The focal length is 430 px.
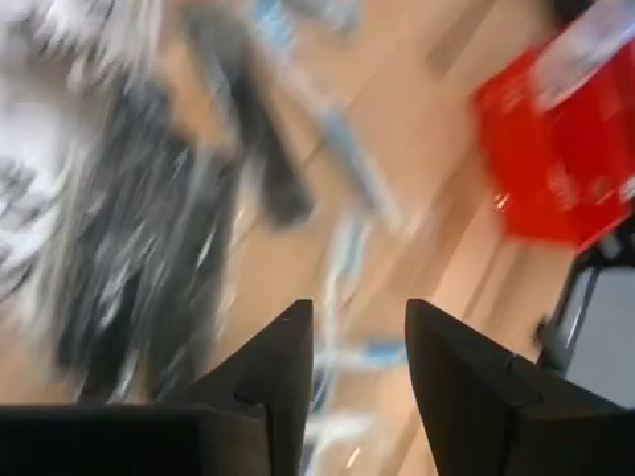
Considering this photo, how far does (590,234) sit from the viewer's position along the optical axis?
1.082 ft

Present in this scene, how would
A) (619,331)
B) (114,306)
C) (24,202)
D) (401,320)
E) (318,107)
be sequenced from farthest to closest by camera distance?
(619,331)
(401,320)
(318,107)
(114,306)
(24,202)

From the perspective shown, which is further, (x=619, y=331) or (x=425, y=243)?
(x=619, y=331)

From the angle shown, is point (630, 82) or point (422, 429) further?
point (630, 82)

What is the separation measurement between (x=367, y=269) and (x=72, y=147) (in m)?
0.17

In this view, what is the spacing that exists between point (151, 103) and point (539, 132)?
9.94 inches

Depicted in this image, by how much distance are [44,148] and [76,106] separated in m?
0.03

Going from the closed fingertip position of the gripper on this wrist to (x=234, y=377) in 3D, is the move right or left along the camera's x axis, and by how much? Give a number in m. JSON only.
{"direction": "left", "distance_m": 0.025}

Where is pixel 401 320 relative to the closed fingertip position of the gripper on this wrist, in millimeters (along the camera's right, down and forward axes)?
(43, 35, 174)

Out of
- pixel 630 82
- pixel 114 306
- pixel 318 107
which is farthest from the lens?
pixel 630 82

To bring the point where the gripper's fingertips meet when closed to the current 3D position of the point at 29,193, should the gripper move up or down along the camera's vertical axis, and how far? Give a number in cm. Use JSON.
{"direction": "up", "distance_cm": 3.6}

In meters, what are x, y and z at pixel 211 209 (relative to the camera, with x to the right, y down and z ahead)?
(-0.053, -0.014, 0.215)

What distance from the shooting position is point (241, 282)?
0.730 feet

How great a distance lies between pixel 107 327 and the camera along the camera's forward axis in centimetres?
17.9

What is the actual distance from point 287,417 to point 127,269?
0.14m

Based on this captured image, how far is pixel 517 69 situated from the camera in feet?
0.97

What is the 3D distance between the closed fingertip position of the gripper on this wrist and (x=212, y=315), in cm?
12.2

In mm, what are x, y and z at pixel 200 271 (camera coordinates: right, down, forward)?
(-57, 16, 209)

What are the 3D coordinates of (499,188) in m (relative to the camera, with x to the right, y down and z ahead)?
(0.147, -0.040, 0.342)

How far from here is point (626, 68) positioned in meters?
0.42

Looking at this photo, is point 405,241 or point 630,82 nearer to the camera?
point 405,241

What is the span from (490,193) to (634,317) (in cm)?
255.5

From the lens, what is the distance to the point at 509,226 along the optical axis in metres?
0.35

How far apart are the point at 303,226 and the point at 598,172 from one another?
287 mm

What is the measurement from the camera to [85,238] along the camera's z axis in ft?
0.56

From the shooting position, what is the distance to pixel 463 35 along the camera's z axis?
1.144 ft

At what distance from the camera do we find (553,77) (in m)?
0.31
